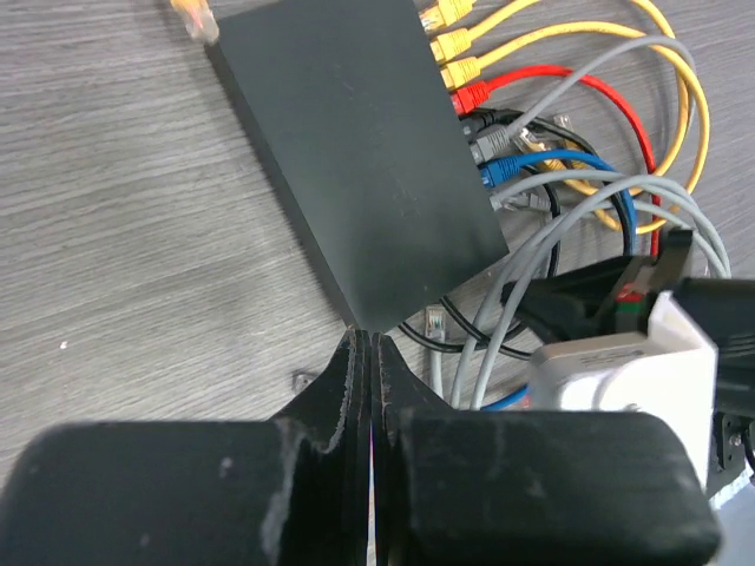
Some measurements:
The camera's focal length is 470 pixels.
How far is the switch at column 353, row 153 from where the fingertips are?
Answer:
11.1 centimeters.
